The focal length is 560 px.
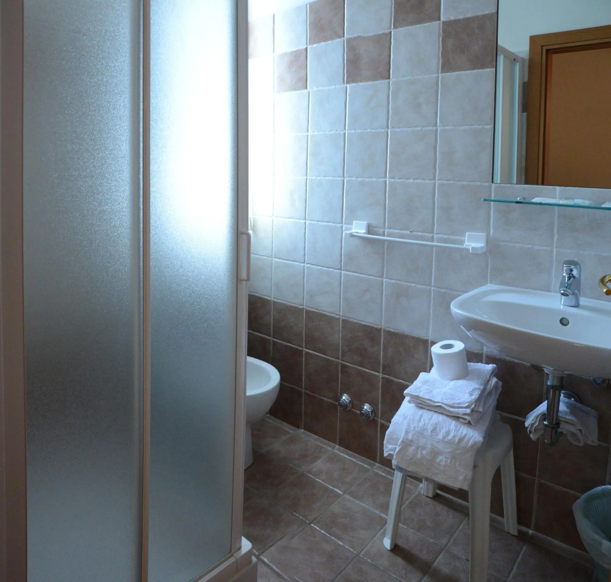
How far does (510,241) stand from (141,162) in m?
1.29

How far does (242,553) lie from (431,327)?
3.49 feet

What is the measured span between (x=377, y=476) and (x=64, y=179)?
5.86 feet

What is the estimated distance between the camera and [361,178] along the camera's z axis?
2264 mm

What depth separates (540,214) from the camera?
184cm

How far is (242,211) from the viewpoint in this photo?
138cm

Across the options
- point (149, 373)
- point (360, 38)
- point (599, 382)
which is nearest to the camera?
point (149, 373)

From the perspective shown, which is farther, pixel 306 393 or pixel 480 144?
pixel 306 393

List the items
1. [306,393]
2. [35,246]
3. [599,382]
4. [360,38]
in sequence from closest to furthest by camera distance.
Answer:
[35,246]
[599,382]
[360,38]
[306,393]

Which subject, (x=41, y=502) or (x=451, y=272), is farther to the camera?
(x=451, y=272)

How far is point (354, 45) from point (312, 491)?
177cm

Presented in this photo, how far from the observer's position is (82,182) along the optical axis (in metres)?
1.05

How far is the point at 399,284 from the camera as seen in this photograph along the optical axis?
7.27ft

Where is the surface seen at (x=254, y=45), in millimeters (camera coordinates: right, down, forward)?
(-235, -1139, 2604)

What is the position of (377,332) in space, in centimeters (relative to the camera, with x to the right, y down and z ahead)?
(30, 17, 232)

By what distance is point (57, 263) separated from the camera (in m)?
1.04

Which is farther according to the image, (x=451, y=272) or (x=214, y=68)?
(x=451, y=272)

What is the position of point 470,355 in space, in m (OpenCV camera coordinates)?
(0.61, 0.24, 2.06)

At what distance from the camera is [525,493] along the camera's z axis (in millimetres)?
1999

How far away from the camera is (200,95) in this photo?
1239 mm

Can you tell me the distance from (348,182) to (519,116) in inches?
28.3

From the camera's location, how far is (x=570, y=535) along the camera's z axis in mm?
1919

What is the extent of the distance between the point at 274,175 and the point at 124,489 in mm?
1706
